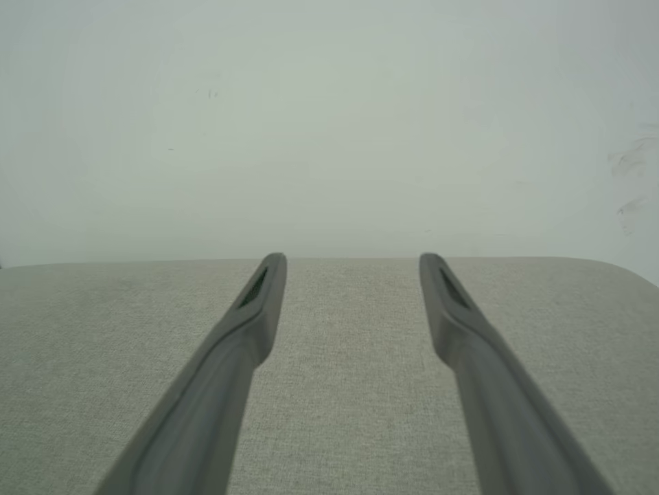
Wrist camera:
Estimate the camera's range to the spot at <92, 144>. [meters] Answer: roughly 0.669 meters
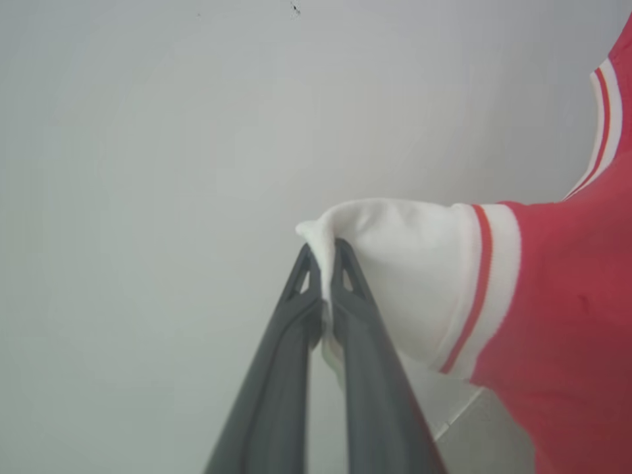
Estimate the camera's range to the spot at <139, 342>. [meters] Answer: roughly 0.433 meters
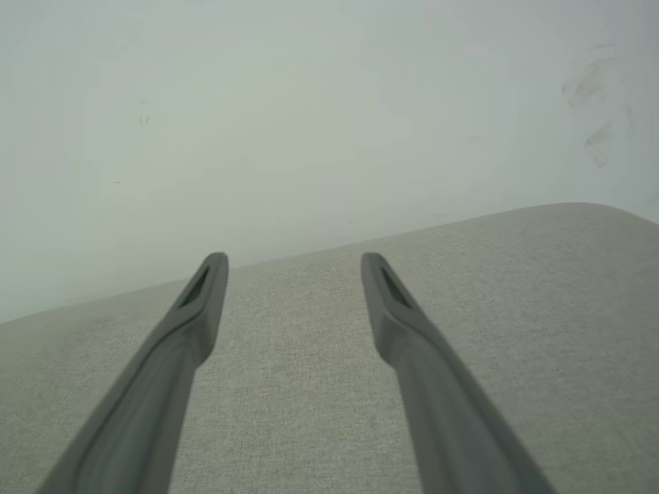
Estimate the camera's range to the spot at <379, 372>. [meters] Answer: roughly 0.268 meters
